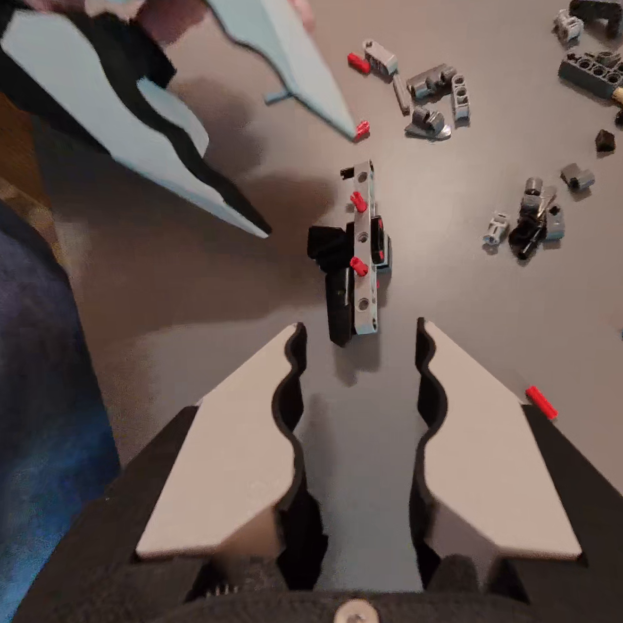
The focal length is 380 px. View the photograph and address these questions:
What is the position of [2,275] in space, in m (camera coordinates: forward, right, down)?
(0.212, -0.147, -0.014)

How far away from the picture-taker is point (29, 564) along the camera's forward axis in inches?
7.79

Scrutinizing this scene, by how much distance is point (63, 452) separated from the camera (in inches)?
8.42

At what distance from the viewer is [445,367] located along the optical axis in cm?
10.0

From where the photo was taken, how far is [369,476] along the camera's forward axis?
15.5 cm

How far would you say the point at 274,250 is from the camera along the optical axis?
0.689ft

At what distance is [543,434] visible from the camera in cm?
7.5

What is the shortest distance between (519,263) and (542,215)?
0.026 meters

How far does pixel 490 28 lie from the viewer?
0.737 ft

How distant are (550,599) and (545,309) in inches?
5.58

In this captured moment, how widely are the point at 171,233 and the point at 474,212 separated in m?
0.163

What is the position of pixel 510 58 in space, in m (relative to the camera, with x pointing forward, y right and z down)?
(0.214, 0.111, -0.135)

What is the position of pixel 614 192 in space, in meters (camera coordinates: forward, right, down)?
(0.171, 0.145, -0.056)

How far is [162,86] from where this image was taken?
0.207 metres

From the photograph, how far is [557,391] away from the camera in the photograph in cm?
14.6

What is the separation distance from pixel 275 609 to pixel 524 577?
0.038m
